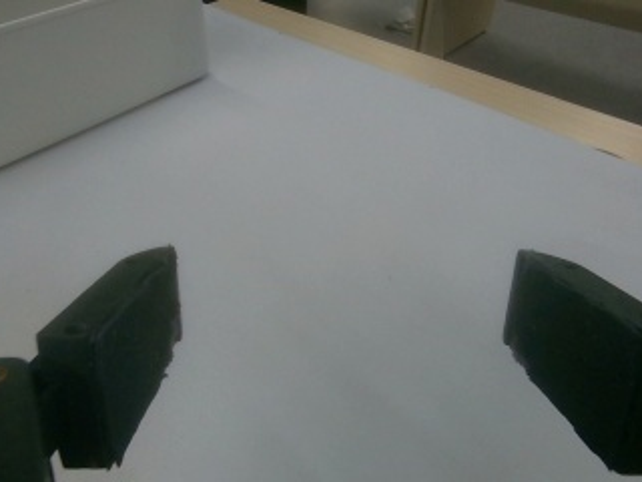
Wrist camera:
1. Is the bin at (29, 99) less than 21 centimeters away from where the picture was taken? Reply YES or NO.
NO
2. Can you tell how far point (434, 264) is from the camera?
26.1 centimeters
3. What is the direct line distance between point (328, 77) and the bin at (29, 99)?
25.2 centimeters
